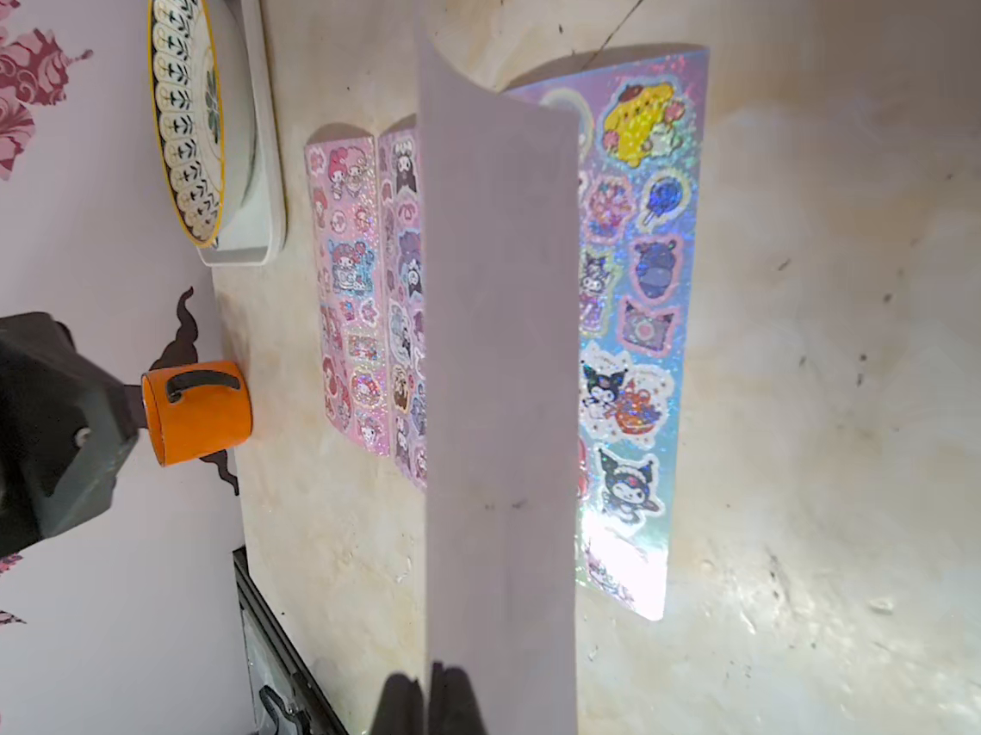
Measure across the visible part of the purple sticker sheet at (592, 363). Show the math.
Physical size ≈ 17.0 cm
Endpoints: (581, 580), (608, 68)
Size in the image = √((608 - 581)² + (580 - 68)²) = 513 px
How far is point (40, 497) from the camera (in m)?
0.180
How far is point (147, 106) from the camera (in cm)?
59.8
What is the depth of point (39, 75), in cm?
54.5
